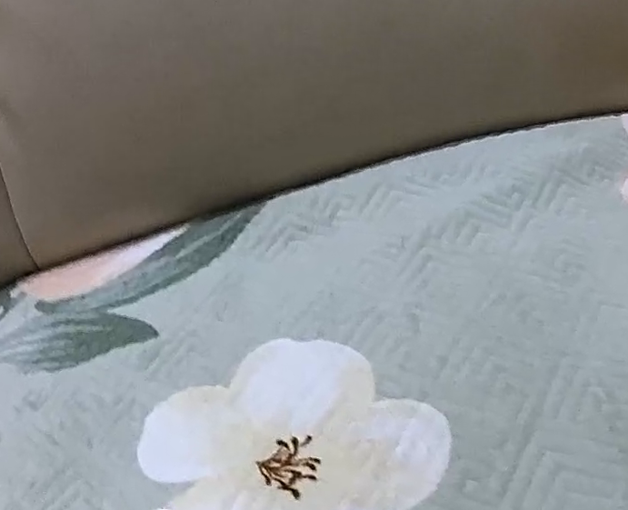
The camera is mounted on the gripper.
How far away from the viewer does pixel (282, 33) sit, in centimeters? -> 31.1 centimeters, roughly.
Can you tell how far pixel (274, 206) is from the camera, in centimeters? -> The depth is 35.4 centimeters.
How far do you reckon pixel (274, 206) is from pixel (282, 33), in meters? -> They're about 0.108 meters apart.
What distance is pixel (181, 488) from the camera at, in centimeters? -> The depth is 21.3 centimeters.
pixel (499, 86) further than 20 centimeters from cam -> Yes.
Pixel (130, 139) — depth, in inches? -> About 13.0 inches from the camera.
